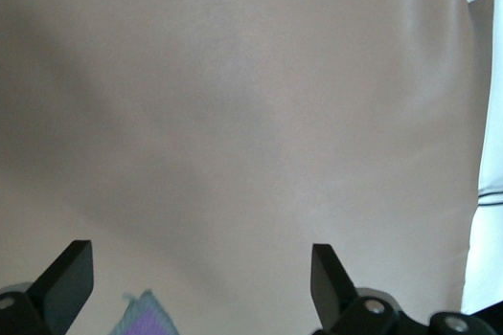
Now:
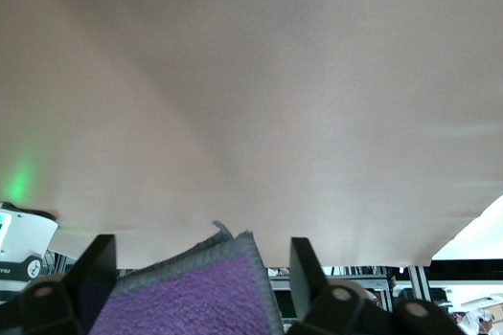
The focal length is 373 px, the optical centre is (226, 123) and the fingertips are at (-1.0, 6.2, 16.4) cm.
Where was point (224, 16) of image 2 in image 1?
[150, 135]
